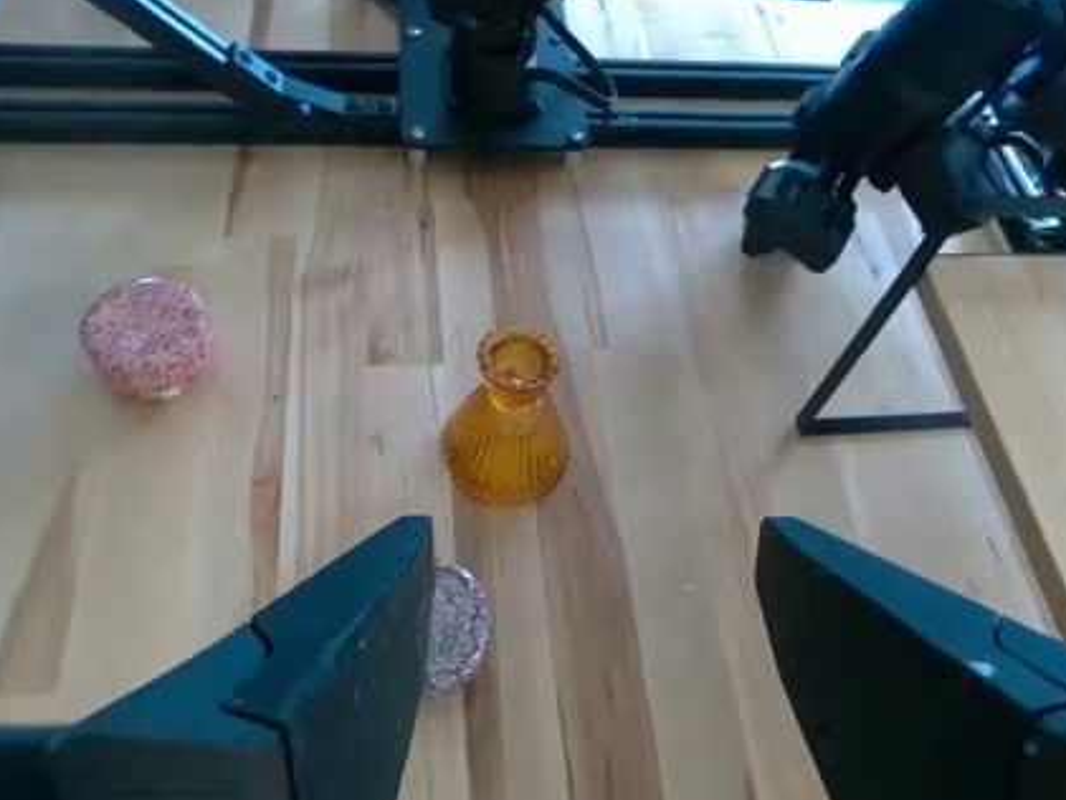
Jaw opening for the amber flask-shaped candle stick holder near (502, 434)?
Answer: The amber flask-shaped candle stick holder near (502, 434) is approximately 0.057 meters in width.
